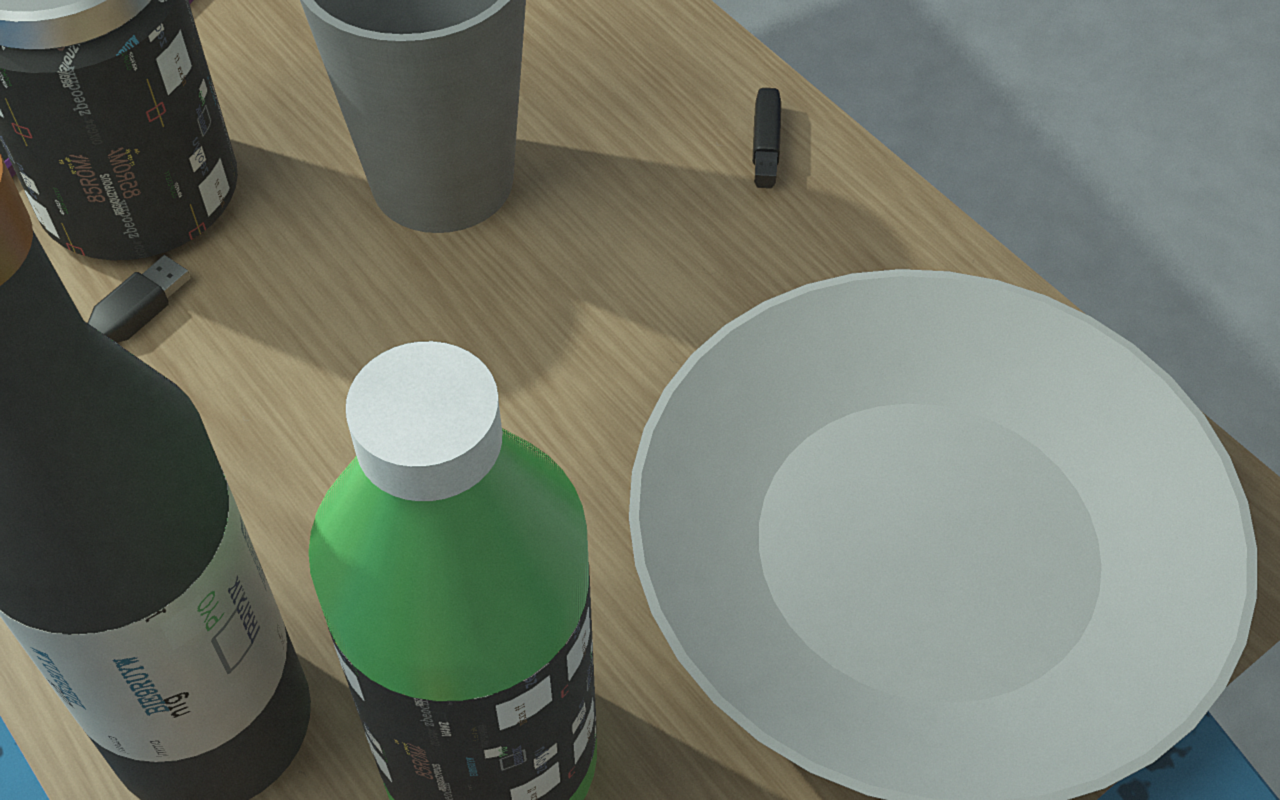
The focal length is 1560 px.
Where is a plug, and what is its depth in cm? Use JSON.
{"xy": [138, 300], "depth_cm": 53.7}
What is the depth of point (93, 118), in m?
0.498
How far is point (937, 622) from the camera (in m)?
0.476
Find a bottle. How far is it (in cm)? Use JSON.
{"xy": [457, 589], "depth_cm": 32.6}
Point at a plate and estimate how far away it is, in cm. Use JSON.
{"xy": [943, 539], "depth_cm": 49.2}
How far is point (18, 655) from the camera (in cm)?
47.2
